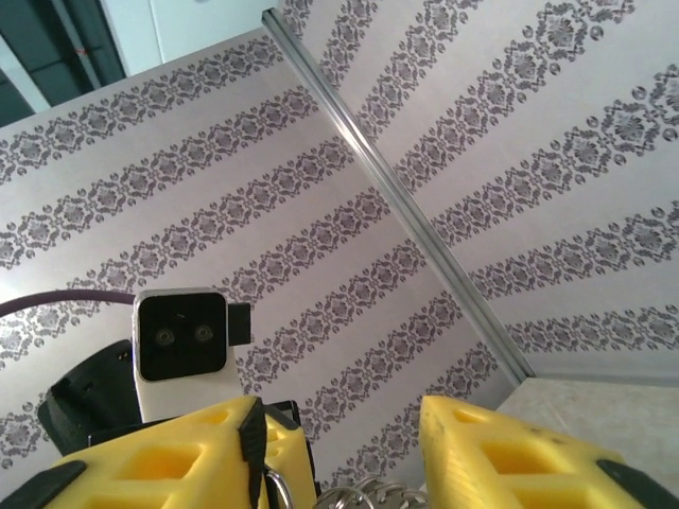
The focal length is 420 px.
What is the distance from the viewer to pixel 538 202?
63.2 cm

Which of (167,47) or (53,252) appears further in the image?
(167,47)

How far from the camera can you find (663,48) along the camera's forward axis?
0.409 metres

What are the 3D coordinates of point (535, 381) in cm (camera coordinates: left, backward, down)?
(-38.1, -80.8, 23.9)

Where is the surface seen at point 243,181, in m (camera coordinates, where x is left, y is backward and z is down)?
(0.189, -0.817, -0.151)

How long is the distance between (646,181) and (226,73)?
0.755 m

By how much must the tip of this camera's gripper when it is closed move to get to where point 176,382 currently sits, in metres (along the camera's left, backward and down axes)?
(0.081, -0.112, 0.026)

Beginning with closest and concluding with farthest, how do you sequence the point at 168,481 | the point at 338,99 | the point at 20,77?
the point at 168,481 → the point at 338,99 → the point at 20,77

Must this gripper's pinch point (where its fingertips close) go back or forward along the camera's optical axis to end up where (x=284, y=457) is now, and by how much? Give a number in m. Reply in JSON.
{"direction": "forward", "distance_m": 0.050}

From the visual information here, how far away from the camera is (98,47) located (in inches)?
102.07

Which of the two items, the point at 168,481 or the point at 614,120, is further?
the point at 614,120

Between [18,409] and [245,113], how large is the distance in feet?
2.116

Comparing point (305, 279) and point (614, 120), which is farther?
point (305, 279)

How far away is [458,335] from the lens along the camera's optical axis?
2.880ft

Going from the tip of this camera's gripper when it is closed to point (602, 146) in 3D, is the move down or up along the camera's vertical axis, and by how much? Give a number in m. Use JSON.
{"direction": "up", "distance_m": 0.173}

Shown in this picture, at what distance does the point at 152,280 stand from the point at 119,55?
7.712 ft

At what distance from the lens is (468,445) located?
0.068 metres

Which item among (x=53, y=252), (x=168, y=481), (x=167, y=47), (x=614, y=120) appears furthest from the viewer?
(x=167, y=47)

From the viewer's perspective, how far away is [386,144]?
0.851m

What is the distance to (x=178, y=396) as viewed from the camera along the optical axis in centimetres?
20.6

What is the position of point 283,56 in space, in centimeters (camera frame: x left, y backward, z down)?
(12.1, -89.8, -43.8)

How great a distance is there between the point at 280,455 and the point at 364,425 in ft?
2.255

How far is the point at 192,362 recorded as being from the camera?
8.12 inches

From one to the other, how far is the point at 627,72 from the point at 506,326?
1.767 ft

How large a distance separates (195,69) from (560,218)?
2.394ft

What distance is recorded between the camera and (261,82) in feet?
2.855

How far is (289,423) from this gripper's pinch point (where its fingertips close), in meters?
0.091
